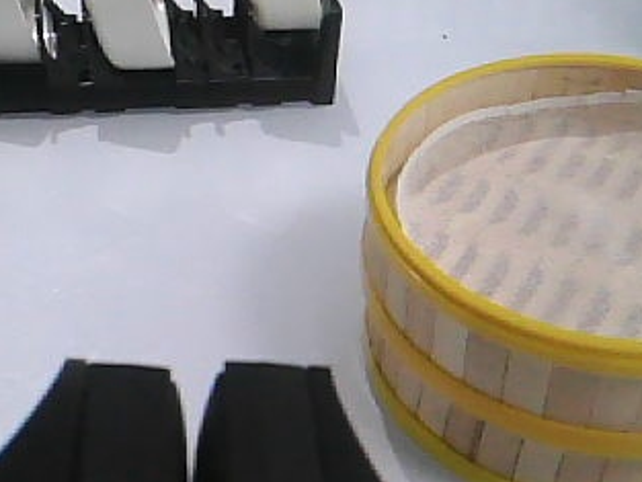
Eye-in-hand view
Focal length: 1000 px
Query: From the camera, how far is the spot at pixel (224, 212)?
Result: 65.8 cm
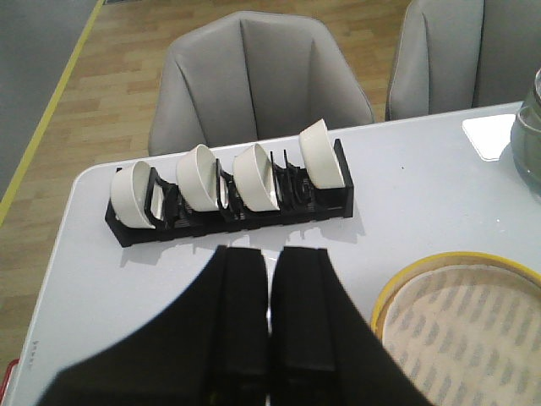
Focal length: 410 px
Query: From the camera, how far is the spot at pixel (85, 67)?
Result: 274.2 cm
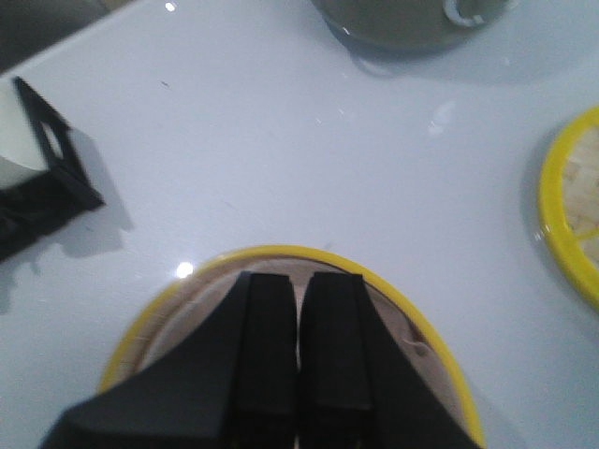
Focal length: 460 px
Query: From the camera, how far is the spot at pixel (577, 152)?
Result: 40.0 cm
